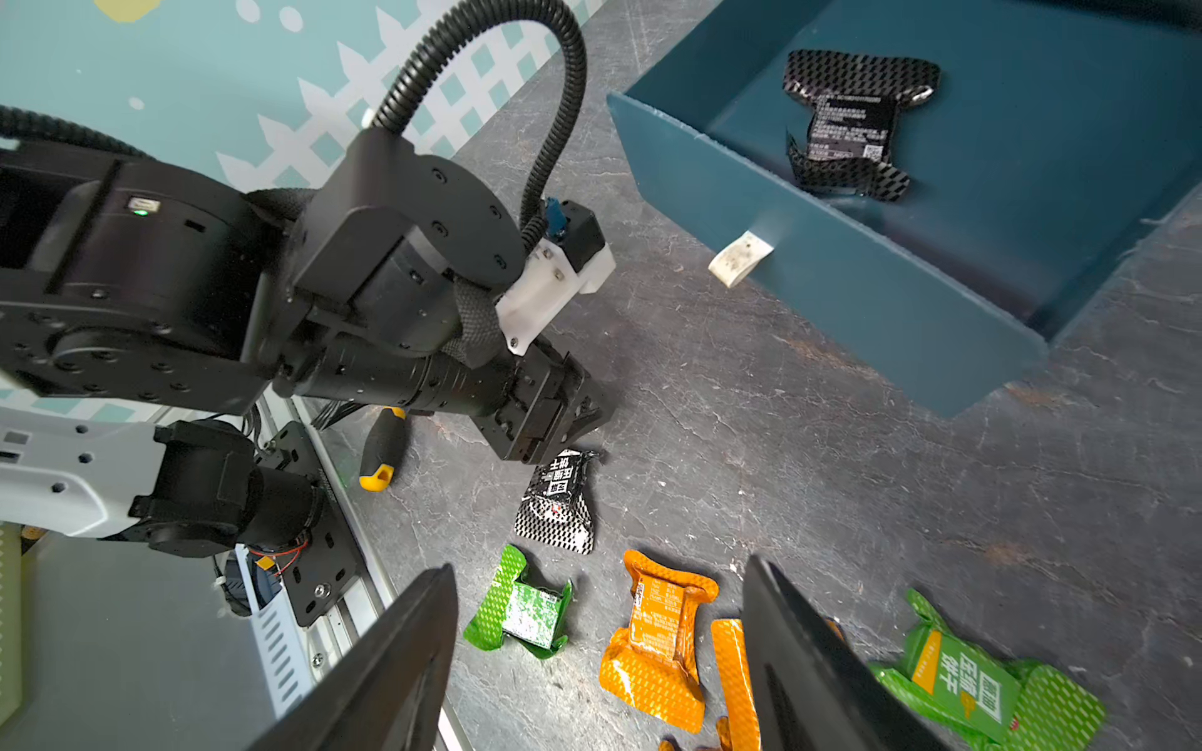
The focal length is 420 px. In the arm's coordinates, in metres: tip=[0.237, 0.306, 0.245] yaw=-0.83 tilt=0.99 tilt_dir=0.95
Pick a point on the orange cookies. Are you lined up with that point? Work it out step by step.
Orange cookies: pixel (656, 644)
Going straight down, the gripper lands at: (693, 608)
Offset right in the picture ≈ -0.025 m
Offset up in the picture ≈ -0.019 m
Picture right, in the arm's axes = (cos(yaw), sin(yaw)) = (cos(-0.83), sin(-0.83)) = (0.675, -0.738)
Picture up, in the arm's axes = (-sin(yaw), cos(yaw)) = (0.738, 0.675)
Move = offset right × picture right + offset up × picture up = -0.025 × (0.675, -0.738) + (-0.019) × (0.738, 0.675) = (-0.031, 0.006) m
Target = tip + move = (0.237, 0.306) + (-0.031, 0.006) = (0.206, 0.312) m
Distance to move = √((-0.031)² + 0.006²) = 0.032 m
Lined up (within 0.02 m)? 0.032 ≥ 0.02, so no
